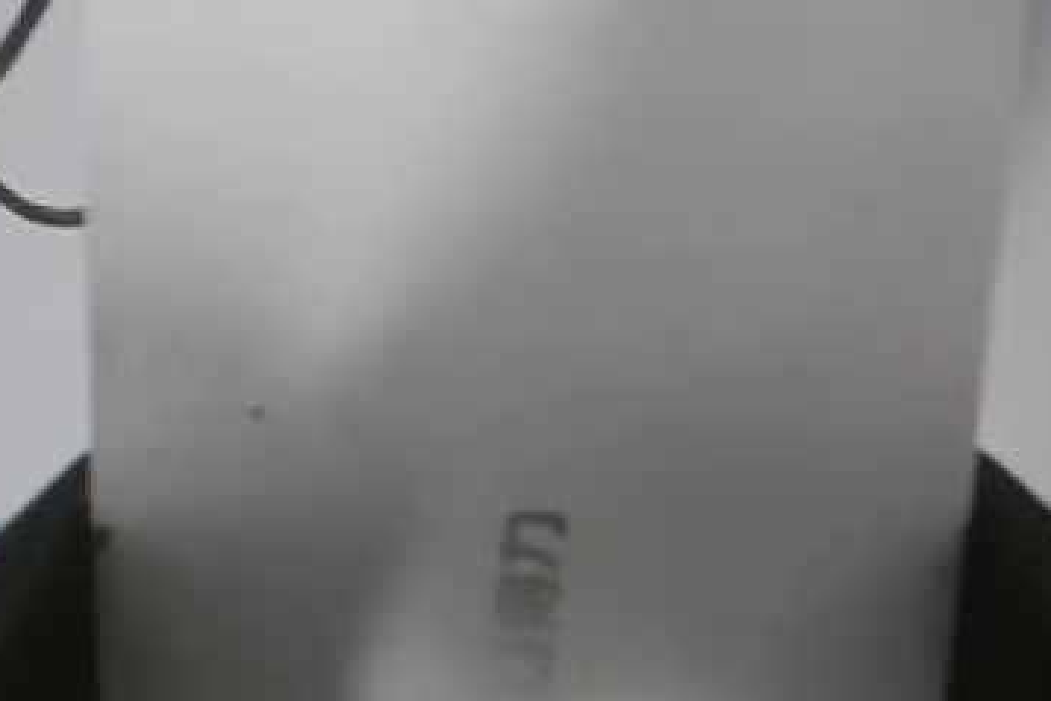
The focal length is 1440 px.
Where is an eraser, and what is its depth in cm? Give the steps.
Position in the image: (554, 166)
Opposite edges: (92, 322), (984, 322)
Apparent size = 984 - 92 = 892 px
True size ≈ 6.1 cm
Depth = focal length × true size / apparent size = 1440 × 6.1 / 892 = 9.8 cm
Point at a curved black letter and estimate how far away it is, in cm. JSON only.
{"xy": [16, 201], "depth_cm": 21.2}
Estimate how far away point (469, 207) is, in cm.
9.8
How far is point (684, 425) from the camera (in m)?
0.101
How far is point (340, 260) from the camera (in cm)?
9.9
